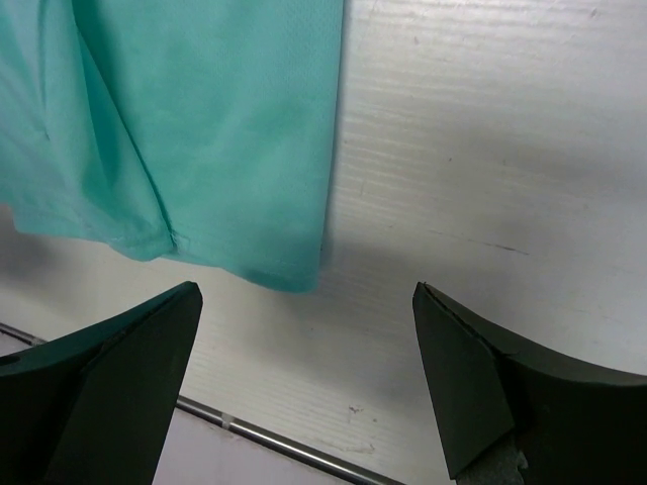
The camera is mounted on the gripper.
> What's the distance from my viewpoint to the point at x=518, y=294 (cm)?
15.8 cm.
> How far back from the lens is the point at x=98, y=188 (cm)?
17.2 cm.
> Estimate, in the real 3D scene, the distance from the point at x=544, y=261 to the point at x=529, y=100. Answer in cm.
6.0 cm.
> If you measured straight from the point at x=98, y=188 to the point at x=534, y=69 with a ruler, what would you get (cm)?
17.5 cm.
> Depth ordering question: the point at x=534, y=69 in front of the point at x=340, y=278 relative to the camera? Write 1 for yes and 0 for no.
1
> how far apart the point at x=340, y=278 and the point at x=518, y=294
Answer in cm.
7.5 cm.
> Depth estimate for the point at x=544, y=261, please. Answer in cm.
15.0 cm.
> How far does the camera sit from the point at x=72, y=360 (cm)?
7.6 cm.
